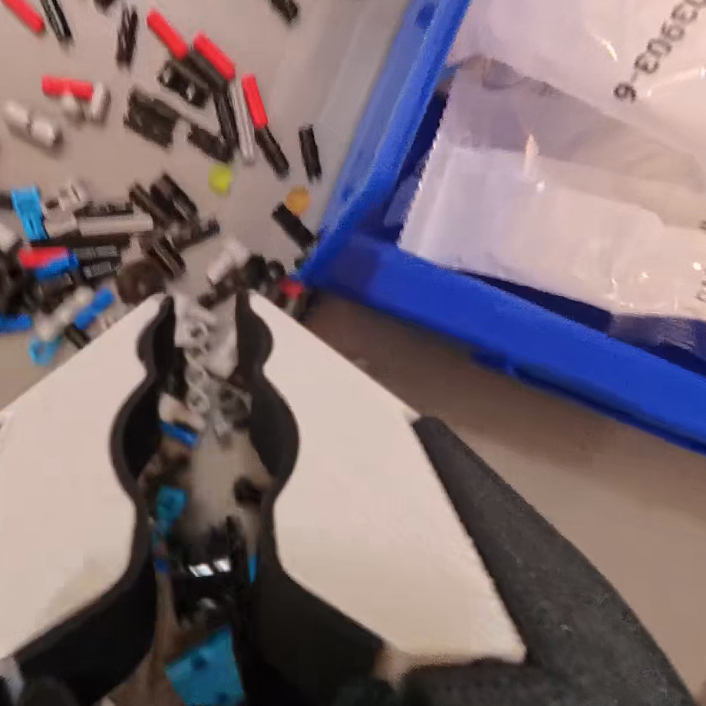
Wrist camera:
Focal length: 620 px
- distance camera to the spot at pixel (348, 230): 130 mm
- range to the spot at pixel (507, 609): 73 mm
- the spot at pixel (619, 70)–the spot at pixel (61, 248) distance: 155 mm
